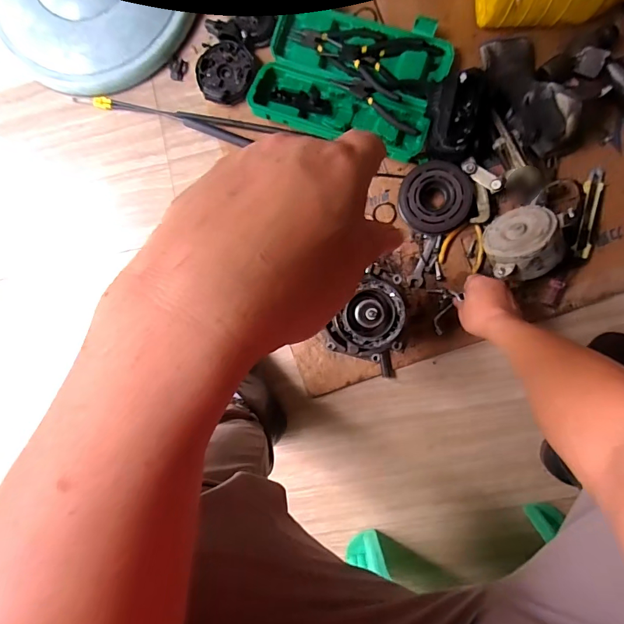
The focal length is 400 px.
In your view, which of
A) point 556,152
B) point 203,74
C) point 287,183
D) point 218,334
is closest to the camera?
point 218,334

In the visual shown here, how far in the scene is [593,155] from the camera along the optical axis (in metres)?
0.637

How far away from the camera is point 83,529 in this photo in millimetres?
120

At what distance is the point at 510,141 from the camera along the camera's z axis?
56.9 cm

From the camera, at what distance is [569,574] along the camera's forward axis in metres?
0.353

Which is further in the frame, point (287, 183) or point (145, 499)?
point (287, 183)

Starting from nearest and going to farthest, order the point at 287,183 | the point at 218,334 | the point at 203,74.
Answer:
the point at 218,334, the point at 287,183, the point at 203,74

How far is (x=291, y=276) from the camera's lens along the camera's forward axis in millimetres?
133

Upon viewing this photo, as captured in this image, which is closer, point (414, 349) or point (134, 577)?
point (134, 577)

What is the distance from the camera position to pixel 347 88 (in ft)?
2.163

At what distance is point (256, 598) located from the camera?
259 millimetres

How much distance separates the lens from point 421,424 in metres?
0.668

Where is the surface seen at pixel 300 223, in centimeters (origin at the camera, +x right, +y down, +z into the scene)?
(-0.4, -3.1, 13.7)

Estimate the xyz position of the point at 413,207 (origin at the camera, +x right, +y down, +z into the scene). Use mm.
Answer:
(162, -167, 636)

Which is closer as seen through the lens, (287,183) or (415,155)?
(287,183)

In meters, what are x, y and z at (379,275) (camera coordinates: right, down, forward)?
(0.090, -0.049, 0.533)

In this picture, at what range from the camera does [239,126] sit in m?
0.682

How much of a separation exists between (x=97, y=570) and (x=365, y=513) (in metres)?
0.658

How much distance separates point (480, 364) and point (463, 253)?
7.63 inches

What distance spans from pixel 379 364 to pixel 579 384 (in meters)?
0.368

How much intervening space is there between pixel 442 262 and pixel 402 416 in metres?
0.267

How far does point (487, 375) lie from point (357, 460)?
0.884 ft

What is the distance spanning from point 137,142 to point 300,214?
73.3cm
